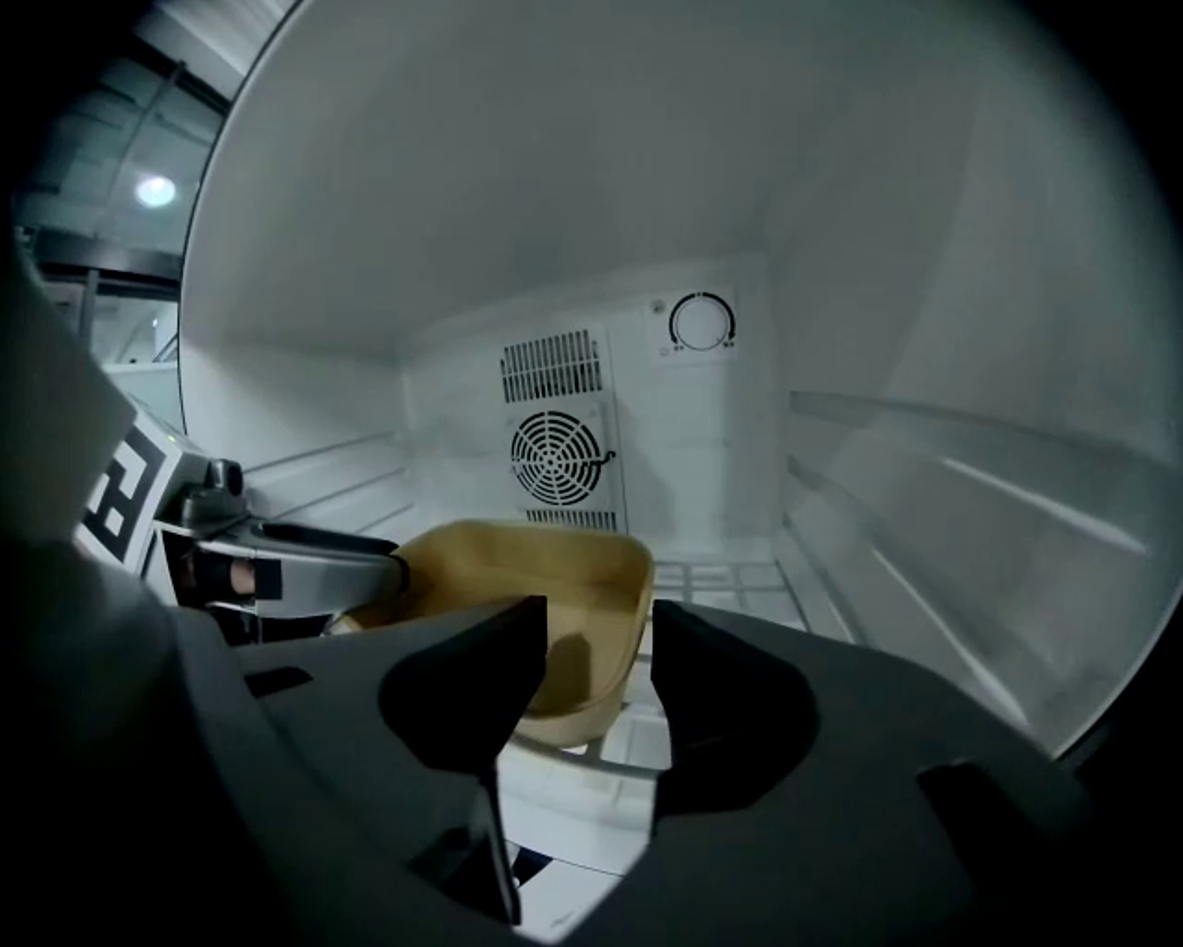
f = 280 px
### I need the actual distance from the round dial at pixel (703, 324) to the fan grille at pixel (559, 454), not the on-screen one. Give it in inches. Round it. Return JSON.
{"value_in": 6}

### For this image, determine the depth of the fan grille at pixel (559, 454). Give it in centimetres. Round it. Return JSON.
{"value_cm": 22}

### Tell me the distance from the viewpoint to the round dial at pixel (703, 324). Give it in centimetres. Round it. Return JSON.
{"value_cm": 18}

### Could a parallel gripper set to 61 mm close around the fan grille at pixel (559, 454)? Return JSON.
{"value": false}

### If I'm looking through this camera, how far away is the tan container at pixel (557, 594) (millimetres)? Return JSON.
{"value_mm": 148}

